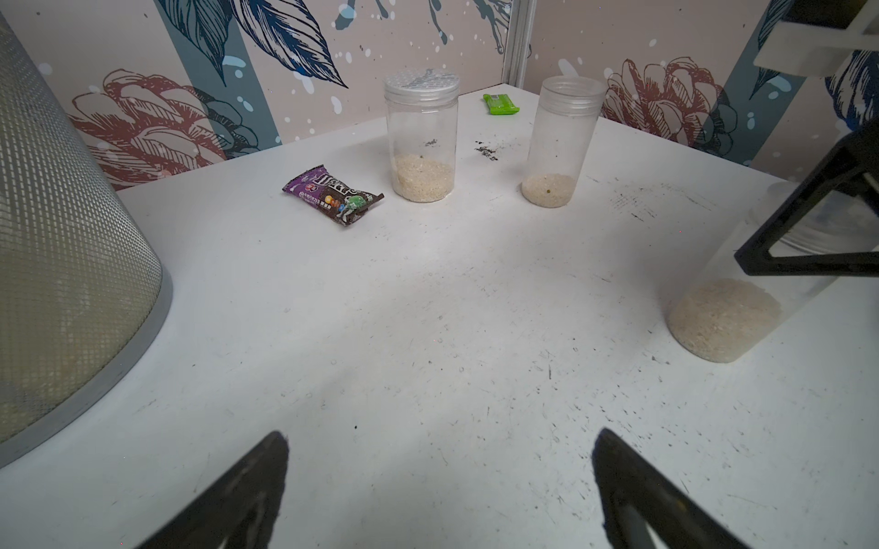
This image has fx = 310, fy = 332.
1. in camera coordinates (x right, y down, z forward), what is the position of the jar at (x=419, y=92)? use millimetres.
(-17, -162, 305)
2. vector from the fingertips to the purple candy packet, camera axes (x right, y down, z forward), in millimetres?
(-106, -119, 253)
